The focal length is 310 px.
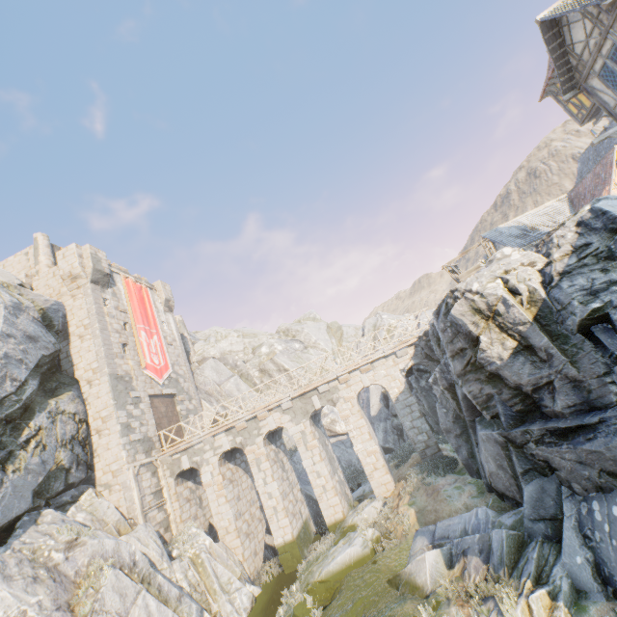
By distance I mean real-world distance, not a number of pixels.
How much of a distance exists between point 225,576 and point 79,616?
22.1ft

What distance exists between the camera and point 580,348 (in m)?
7.25

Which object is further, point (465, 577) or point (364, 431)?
point (364, 431)

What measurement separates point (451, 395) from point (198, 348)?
28.9 meters

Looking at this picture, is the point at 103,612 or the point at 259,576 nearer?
the point at 103,612

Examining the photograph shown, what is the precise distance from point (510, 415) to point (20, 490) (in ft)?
57.3

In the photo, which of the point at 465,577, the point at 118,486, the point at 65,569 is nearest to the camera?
the point at 465,577

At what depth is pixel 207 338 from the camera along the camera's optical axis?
3722 centimetres

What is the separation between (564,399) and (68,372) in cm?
2397

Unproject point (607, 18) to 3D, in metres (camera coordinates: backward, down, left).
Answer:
(-11.83, -11.11, -11.48)

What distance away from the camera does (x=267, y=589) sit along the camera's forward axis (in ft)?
50.8

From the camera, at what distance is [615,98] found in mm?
13305

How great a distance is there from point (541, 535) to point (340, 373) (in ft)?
35.4

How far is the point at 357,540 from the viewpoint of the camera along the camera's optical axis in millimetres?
12336

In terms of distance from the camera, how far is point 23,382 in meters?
13.7

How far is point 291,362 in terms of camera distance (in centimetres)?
3644

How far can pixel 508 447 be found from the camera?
9398 mm

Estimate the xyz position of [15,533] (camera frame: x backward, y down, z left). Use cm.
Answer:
(-1115, 813, 1057)

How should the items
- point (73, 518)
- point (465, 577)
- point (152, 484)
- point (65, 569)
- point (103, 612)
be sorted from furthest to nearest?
point (152, 484) → point (73, 518) → point (65, 569) → point (103, 612) → point (465, 577)

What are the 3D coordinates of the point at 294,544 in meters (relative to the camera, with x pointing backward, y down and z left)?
(-16.39, 12.52, 0.74)

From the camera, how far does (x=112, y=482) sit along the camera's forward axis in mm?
16656

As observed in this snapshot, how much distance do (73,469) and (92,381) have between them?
5.06 m

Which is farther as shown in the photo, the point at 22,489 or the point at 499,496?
the point at 22,489
